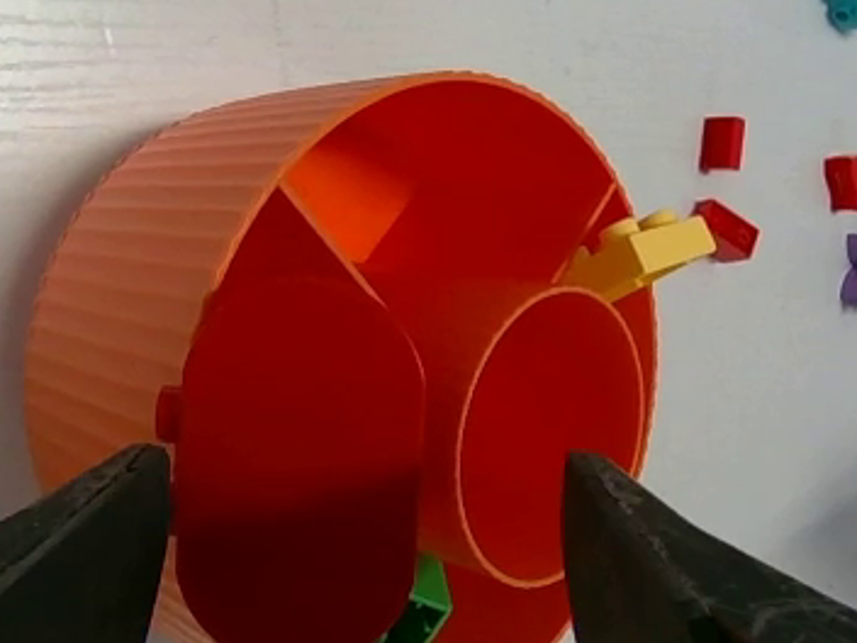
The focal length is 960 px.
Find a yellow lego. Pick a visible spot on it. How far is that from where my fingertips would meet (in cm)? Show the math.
Where the fingertips would meet: pixel (361, 468), depth: about 14.9 cm
Yellow lego: pixel (643, 252), depth: about 21.5 cm
Ahead = object depth - fingertip depth = 21.5 - 14.9 = 6.6 cm
Right of the fingertips: about 6.1 cm
Down from the fingertips: about -4.1 cm
Total distance = sqrt(ahead^2 + right^2 + down^2) = sqrt(6.6^2 + 6.1^2 + (-4.1)^2) = 9.9 cm
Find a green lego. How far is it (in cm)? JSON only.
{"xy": [432, 600], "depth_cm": 21.8}
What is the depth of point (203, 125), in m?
0.212
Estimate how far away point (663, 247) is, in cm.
22.0
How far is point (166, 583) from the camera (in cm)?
16.9
